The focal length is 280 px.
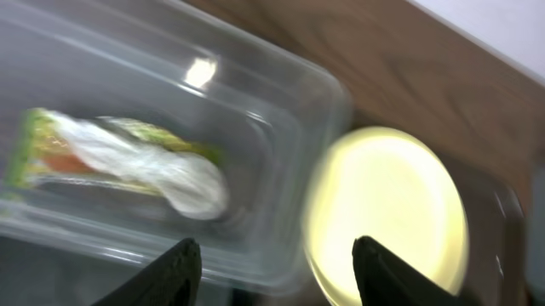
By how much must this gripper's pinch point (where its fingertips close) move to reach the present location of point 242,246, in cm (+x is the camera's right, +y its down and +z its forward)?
(-2.7, 4.6, 14.1)

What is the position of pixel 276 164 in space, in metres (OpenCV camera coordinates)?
(0.002, 0.010, 0.257)

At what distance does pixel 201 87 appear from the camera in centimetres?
24.3

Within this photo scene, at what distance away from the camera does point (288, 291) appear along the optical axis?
24.4cm

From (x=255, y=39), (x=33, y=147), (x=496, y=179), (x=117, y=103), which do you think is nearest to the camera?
(x=33, y=147)

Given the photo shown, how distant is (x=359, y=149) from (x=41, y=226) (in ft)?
0.886

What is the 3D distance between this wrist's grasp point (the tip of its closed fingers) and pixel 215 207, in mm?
119

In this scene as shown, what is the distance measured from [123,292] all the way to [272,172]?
0.197 meters

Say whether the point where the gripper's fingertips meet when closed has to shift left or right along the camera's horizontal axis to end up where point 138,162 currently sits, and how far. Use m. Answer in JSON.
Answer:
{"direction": "left", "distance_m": 0.094}

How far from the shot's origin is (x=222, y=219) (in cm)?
23.5

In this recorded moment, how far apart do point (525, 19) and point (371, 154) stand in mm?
268

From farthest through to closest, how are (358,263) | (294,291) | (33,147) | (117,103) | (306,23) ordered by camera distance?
1. (306,23)
2. (294,291)
3. (117,103)
4. (33,147)
5. (358,263)

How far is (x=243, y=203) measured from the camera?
0.242 meters

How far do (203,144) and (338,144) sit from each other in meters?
0.123

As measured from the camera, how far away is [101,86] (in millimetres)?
222

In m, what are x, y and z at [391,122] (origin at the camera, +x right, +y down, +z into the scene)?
(0.129, -0.034, 0.306)

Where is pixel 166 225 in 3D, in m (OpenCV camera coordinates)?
(-0.087, 0.058, 0.220)

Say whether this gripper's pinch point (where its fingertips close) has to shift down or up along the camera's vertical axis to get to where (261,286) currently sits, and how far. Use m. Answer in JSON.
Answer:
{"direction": "down", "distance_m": 0.081}

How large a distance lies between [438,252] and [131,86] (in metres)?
0.335

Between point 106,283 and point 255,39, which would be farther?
point 255,39

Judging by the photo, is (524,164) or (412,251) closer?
(412,251)

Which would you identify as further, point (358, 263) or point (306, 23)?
point (306, 23)

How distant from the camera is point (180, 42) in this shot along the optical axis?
0.809 ft

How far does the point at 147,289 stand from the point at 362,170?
250mm

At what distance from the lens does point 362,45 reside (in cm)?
31.2

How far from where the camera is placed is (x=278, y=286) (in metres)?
0.242

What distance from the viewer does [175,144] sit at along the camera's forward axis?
0.692 ft
